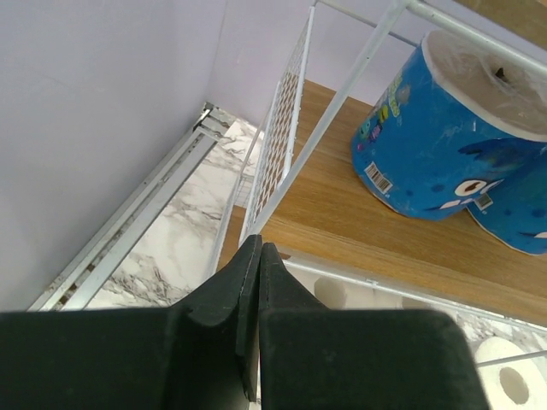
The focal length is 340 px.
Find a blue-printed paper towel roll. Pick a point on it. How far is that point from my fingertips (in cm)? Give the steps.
Where the fingertips would meet: pixel (261, 251), depth ≈ 14.9 cm
Blue-printed paper towel roll: pixel (458, 121), depth ≈ 20.0 cm
Forward = object depth − fingertip depth = 20.0 − 14.9 = 5.1 cm
Right of the fingertips ≈ 11.7 cm
Down from the fingertips ≈ -7.2 cm
Distance = √(forward² + right² + down²) = √(5.1² + 11.7² + (-7.2)²) = 14.7 cm
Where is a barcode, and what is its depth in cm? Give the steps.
Location: (374, 175)
Opposite edges: (368, 166), (388, 191)
Apparent size = √((388 − 368)² + (191 − 166)²) = 32 px
True size ≈ 2.5 cm
Distance = focal length × true size ÷ apparent size = 340 × 2.5 ÷ 32 = 26.6 cm
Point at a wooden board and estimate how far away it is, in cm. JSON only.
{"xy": [327, 218], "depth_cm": 24.5}
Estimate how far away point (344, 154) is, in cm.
28.9
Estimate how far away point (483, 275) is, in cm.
26.5
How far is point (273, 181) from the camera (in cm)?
19.9
